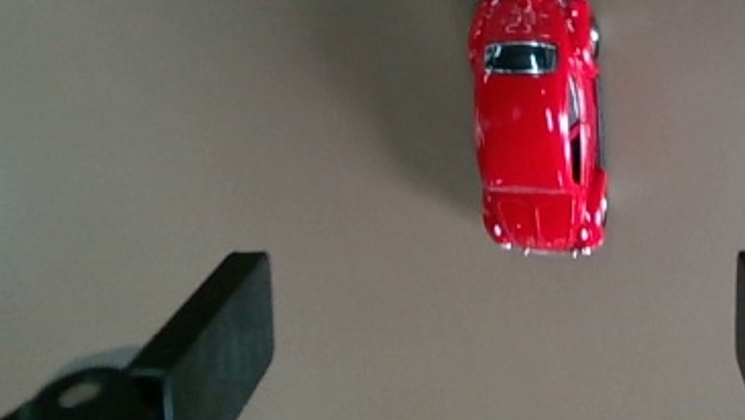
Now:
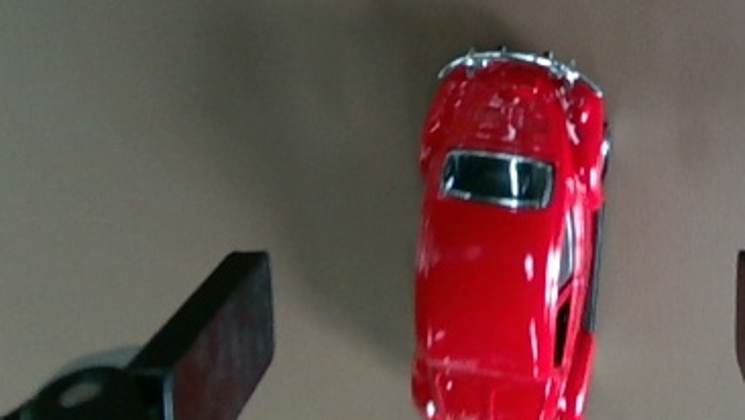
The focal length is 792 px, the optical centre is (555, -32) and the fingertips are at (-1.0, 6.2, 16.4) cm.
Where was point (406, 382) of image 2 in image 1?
[479, 221]
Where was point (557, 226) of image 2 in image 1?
[564, 85]
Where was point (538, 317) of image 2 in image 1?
[559, 149]
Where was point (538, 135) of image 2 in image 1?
[546, 28]
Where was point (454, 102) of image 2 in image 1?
[487, 15]
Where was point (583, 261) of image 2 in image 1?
[586, 112]
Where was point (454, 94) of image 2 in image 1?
[487, 10]
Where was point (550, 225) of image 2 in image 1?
[558, 84]
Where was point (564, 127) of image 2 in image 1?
[563, 21]
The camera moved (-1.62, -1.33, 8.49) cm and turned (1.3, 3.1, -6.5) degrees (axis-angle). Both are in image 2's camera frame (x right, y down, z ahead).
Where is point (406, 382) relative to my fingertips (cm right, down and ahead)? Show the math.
In image 1: (479, 221)
Lens distortion: small
Corrected for the turn = (479, 221) rotated by (-1.3, -3.1, 6.5) degrees = (405, 230)
Parallax in y = 230 − 382 = -152 px
Pixels from centre = 230 − (-32) = 262 px
Depth = (focal length × move down − pixels from centre × move ahead) / parallax = (792 × (-1.33) − 262 × 8.49) / (-152) = (-1053.36 − 2224.38) / (-152) = -3277.74 / (-152) = 21.6 cm
Right of the camera = (x − centre x) × depth / focal length = (406 − 555) × 21.6 / 792 = -4.1 cm
Down from the camera = (y − centre y) × depth / focal length = (382 − (-32)) × 21.6 / 792 = 11.3 cm
Offset = (right, down, depth) − fingertips = (-4.1, 11.3, 21.6) − (-1.0, 6.2, 16.4) = (-3.1, 5.1, 5.2) cm
Between the fingers? no
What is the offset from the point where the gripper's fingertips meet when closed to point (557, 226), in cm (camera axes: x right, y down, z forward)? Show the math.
In image 1: (564, 85)
Lens distortion: small
Corrected for the turn = (564, 85) rotated by (-1.3, -3.1, 6.5) degrees = (507, 101)
Parallax in y = 101 − 226 = -125 px
Pixels from centre = 101 − (-32) = 133 px
Depth = (focal length × move down − pixels from centre × move ahead) / parallax = (792 × (-1.33) − 133 × 8.49) / (-125) = (-1053.36 − 1129.17) / (-125) = -2182.53 / (-125) = 17.5 cm
Right of the camera = (x − centre x) × depth / focal length = (557 − 555) × 17.5 / 792 = 0.0 cm
Down from the camera = (y − centre y) × depth / focal length = (226 − (-32)) × 17.5 / 792 = 5.7 cm
Offset = (right, down, depth) − fingertips = (0.0, 5.7, 17.5) − (-1.0, 6.2, 16.4) = (1.0, -0.5, 1.1) cm
Between the fingers? maybe
